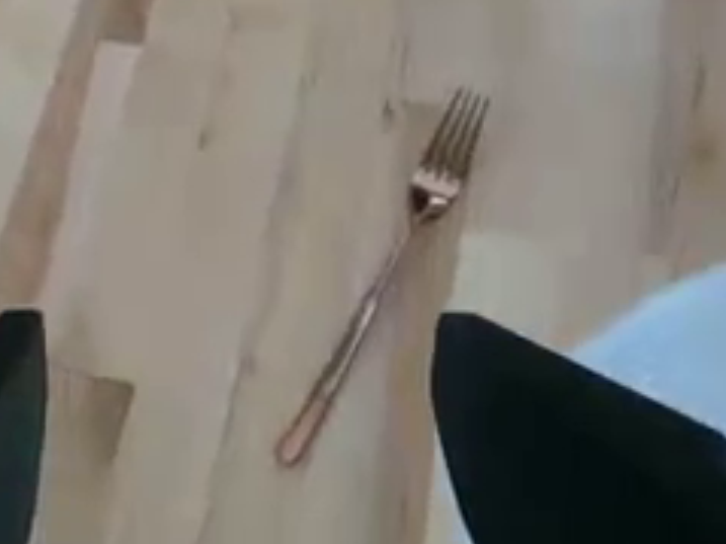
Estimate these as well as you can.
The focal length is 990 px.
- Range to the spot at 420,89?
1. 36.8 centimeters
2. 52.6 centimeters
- 2. 52.6 centimeters
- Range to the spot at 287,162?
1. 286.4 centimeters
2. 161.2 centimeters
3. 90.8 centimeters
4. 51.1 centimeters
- 4. 51.1 centimeters
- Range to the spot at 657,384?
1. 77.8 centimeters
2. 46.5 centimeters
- 2. 46.5 centimeters
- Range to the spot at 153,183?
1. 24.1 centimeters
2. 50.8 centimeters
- 2. 50.8 centimeters
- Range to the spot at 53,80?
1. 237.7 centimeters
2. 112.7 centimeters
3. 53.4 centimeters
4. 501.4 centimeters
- 3. 53.4 centimeters
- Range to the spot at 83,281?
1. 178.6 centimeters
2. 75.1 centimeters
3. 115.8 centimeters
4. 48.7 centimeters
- 4. 48.7 centimeters
